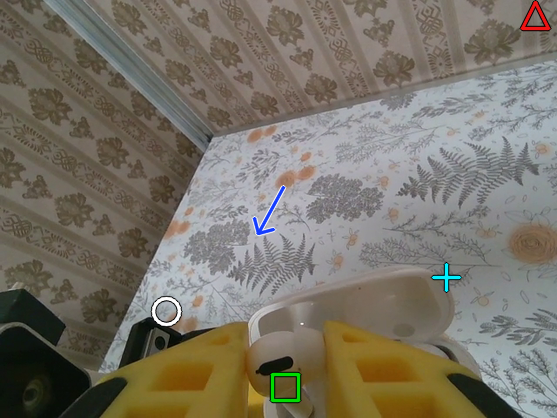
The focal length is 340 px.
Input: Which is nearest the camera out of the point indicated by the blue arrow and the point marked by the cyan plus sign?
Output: point marked by the cyan plus sign
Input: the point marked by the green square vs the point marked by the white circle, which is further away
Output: point marked by the white circle
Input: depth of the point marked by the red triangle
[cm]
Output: 44.1
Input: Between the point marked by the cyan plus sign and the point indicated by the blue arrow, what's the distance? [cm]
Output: 29.5
